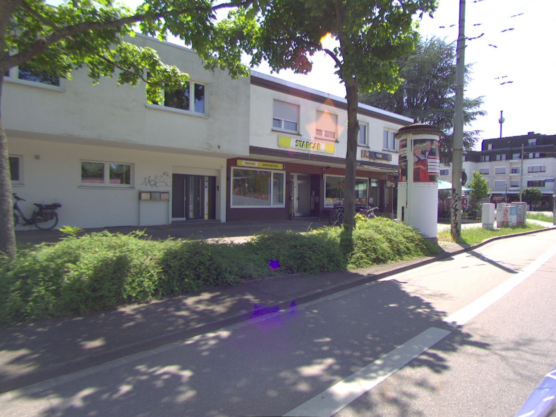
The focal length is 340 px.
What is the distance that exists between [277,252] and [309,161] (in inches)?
488

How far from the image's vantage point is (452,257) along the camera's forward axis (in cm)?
1021

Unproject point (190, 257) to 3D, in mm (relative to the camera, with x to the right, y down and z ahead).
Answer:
(-1493, 797, 5889)

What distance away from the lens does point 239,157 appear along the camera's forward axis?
1743cm

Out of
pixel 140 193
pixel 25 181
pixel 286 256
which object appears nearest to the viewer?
pixel 286 256

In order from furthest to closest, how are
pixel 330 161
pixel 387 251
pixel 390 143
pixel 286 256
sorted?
1. pixel 390 143
2. pixel 330 161
3. pixel 387 251
4. pixel 286 256

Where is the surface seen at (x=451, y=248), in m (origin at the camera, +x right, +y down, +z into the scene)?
(5.59, 1.26, 11.11)

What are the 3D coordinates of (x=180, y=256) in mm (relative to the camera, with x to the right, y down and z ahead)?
(-1600, 758, 5712)

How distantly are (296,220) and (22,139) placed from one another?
12553 millimetres

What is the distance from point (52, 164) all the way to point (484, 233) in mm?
17720

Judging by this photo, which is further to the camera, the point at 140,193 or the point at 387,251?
the point at 140,193

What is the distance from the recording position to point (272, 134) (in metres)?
16.2

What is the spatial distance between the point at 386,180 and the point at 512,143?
215 ft

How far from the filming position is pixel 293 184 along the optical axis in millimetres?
21028

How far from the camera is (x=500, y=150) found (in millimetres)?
72746

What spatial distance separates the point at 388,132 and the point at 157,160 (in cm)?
1484

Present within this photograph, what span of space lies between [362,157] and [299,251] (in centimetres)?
1451

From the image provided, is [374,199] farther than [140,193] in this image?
Yes

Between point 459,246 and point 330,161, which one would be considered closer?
point 459,246

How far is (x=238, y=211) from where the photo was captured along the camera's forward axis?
17.5 metres

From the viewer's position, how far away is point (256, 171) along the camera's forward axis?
2164 centimetres

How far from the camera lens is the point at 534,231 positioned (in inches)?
762

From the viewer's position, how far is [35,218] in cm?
1172
